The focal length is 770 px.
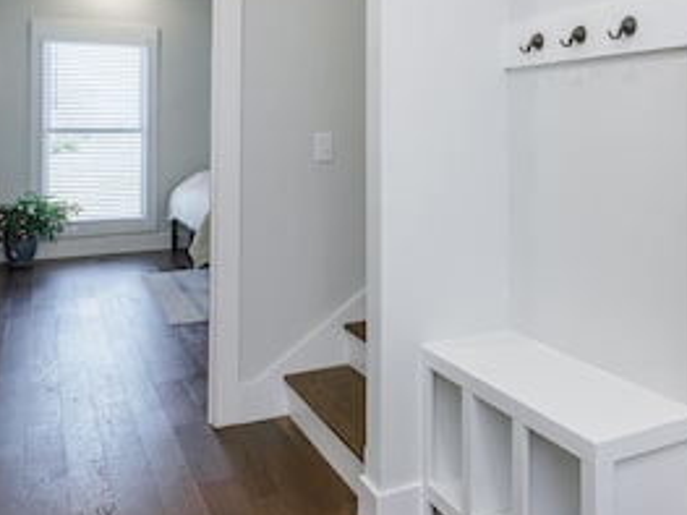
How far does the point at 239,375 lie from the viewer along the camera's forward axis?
3.28 m

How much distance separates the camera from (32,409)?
3580 millimetres

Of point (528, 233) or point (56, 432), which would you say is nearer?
point (528, 233)

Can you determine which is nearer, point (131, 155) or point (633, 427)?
point (633, 427)

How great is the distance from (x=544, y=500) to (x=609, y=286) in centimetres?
53

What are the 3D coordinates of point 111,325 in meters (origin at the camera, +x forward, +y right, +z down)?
(4.91, -1.26, 0.35)

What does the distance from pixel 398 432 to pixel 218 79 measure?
1.54m

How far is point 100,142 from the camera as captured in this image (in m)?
7.38

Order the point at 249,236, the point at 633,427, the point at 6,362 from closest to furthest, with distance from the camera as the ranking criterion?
the point at 633,427 < the point at 249,236 < the point at 6,362

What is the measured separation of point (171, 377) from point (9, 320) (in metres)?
1.69

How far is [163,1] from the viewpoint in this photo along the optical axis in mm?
7302

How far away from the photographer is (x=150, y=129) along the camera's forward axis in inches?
293

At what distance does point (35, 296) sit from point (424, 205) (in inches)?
164

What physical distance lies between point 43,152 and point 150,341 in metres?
3.33

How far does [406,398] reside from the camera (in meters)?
2.34

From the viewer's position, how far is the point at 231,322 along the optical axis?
3211mm

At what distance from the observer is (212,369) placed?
3266 mm

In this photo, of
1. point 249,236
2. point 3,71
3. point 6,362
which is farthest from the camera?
point 3,71

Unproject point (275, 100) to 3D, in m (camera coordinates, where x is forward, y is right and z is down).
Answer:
(3.19, -0.26, -0.64)

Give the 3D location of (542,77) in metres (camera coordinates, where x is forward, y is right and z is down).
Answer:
(2.11, 0.56, -0.51)

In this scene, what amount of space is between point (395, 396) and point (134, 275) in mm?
4372

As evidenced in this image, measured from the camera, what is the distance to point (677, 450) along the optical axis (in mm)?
1622

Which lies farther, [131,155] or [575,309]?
[131,155]
